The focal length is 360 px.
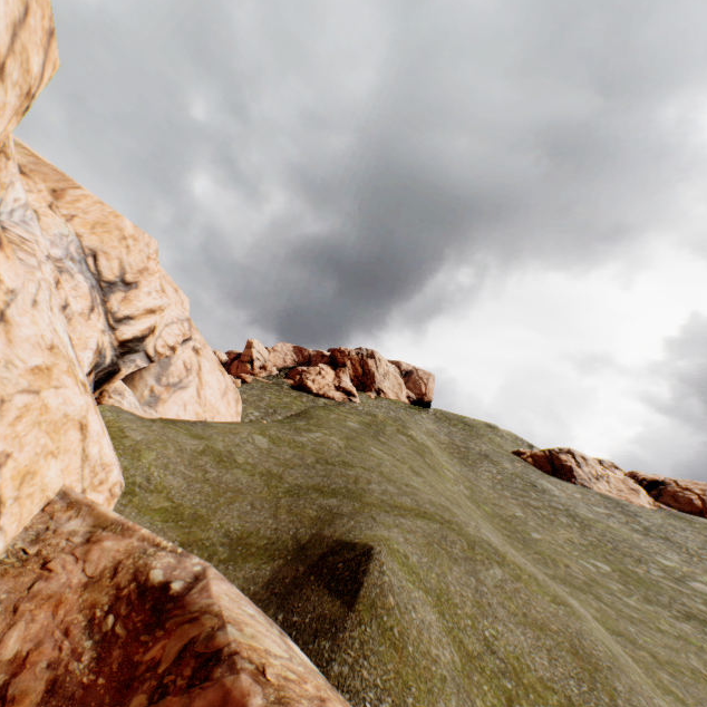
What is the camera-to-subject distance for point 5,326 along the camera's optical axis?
5484 mm

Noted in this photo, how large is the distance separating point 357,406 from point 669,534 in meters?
41.1

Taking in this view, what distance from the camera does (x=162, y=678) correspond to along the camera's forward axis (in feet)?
12.5

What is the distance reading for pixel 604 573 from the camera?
19.5 m

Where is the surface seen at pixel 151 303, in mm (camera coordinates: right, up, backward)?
(-7797, 1905, -13746)

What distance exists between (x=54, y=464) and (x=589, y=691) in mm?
10276

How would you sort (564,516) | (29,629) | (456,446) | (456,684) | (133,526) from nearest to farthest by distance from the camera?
(29,629), (456,684), (133,526), (564,516), (456,446)

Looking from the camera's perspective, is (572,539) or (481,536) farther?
(572,539)

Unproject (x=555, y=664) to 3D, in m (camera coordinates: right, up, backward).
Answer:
(3.76, -5.78, -6.65)

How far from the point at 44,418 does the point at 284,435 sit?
1135 cm

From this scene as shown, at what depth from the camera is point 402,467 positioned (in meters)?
18.0

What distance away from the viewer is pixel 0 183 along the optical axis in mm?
6934

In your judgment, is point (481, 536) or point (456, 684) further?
point (481, 536)

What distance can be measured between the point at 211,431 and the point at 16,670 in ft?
36.7

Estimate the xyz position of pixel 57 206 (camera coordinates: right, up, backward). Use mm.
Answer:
(-9838, 4867, -11848)

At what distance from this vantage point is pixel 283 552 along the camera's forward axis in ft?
26.0

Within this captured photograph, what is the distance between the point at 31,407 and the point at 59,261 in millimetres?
6841

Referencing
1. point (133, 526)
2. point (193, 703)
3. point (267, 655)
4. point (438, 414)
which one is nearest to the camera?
point (193, 703)

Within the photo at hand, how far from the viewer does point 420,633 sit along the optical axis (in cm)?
573

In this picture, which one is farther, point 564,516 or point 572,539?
point 564,516

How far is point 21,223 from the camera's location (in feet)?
25.9

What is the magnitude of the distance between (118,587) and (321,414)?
22497 millimetres

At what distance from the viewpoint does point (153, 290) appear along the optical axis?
13.8m
